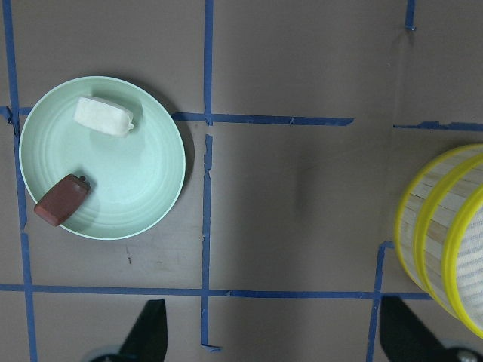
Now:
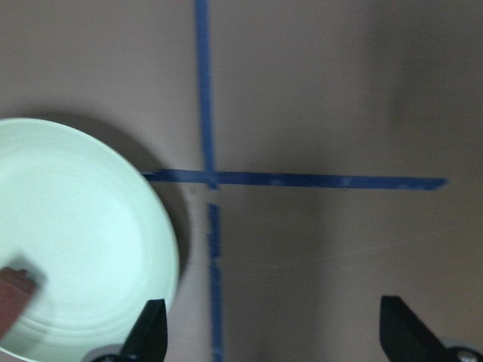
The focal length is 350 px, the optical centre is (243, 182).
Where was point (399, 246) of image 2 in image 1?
[325, 163]
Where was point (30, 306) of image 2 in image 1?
[83, 203]
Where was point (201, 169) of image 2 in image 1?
[202, 112]
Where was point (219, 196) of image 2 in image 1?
[213, 130]
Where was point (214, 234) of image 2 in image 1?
[209, 154]
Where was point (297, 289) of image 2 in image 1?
[262, 192]
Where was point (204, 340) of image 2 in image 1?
[201, 228]
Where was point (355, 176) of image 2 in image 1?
[297, 117]
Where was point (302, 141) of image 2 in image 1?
[264, 94]
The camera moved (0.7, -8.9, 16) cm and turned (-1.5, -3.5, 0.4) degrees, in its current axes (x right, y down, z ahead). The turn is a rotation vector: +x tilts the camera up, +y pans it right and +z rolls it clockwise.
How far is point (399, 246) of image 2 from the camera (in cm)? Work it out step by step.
Same point in image 1: (325, 163)
Lens distortion: small
With the camera's turn undone = (325, 163) rotated by (1.5, 3.5, -0.4) degrees = (348, 153)
Shift in y = 153 - 246 = -93 px
Pixels from centre = 153 - 182 = -29 px
Depth = (focal length * move down - pixels from centre * move ahead) / shift = (350 * (-8.9) - (-29) * 16) / (-93) = (-3115 - (-464)) / (-93) = -2651 / (-93) = 28.5 cm
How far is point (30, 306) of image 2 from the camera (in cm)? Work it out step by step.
Same point in image 1: (83, 203)
Lens distortion: small
With the camera's turn undone = (83, 203) rotated by (1.5, 3.5, -0.4) degrees = (108, 194)
Shift in y = 194 - 306 = -112 px
Pixels from centre = 194 - 182 = 12 px
Depth = (focal length * move down - pixels from centre * move ahead) / shift = (350 * (-8.9) - 12 * 16) / (-112) = (-3115 - 192) / (-112) = -3307 / (-112) = 29.5 cm
